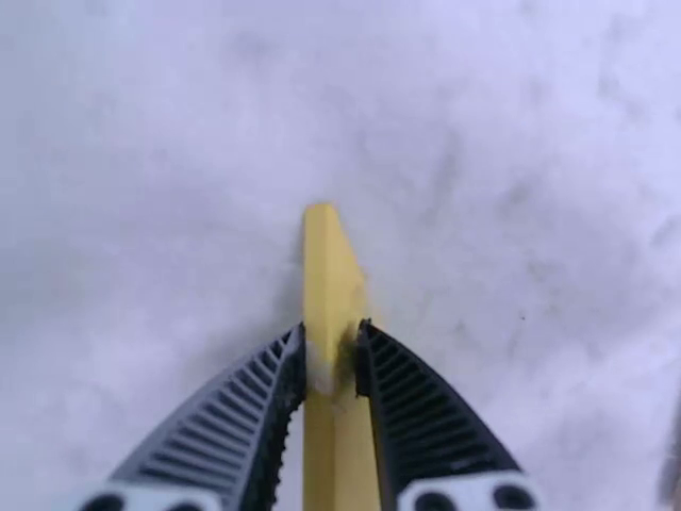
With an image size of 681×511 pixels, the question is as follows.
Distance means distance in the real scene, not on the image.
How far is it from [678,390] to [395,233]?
0.106m

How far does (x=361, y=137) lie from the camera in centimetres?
12.6

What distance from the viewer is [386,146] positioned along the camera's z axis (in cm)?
12.7

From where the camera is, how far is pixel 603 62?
0.392 feet

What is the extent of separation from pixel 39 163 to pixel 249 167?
0.176 feet

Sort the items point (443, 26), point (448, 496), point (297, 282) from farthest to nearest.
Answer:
point (297, 282) > point (443, 26) > point (448, 496)

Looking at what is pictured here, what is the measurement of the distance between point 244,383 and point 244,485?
0.026 m

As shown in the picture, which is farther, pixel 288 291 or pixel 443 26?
pixel 288 291

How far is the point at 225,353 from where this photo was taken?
0.479 ft

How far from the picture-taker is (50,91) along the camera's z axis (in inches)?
4.67

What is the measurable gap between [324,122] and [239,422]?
0.075m

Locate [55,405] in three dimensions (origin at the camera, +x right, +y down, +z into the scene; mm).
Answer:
(-89, 46, 150)

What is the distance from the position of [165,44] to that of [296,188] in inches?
1.83

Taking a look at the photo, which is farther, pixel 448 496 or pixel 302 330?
pixel 302 330

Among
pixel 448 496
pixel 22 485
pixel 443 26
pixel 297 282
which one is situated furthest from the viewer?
pixel 22 485

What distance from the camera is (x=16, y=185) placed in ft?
0.414

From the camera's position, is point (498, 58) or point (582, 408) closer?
point (498, 58)

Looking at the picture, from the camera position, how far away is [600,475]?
0.539ft

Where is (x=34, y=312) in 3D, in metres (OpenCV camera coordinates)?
(-0.088, 0.016, 0.139)

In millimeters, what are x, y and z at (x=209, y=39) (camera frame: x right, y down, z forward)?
(-32, -52, 116)

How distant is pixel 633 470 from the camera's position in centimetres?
16.4

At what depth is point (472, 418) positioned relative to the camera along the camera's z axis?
9.3 cm

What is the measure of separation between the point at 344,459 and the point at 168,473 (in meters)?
0.053
